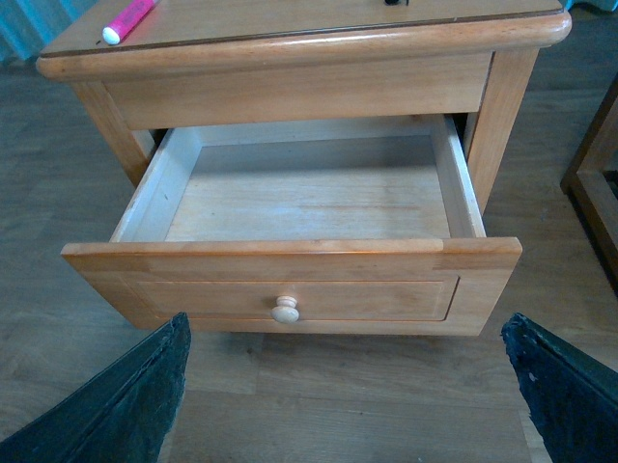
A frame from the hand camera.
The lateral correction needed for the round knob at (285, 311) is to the left.
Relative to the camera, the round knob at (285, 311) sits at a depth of 34 cm.
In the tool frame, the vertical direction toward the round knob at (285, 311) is down.
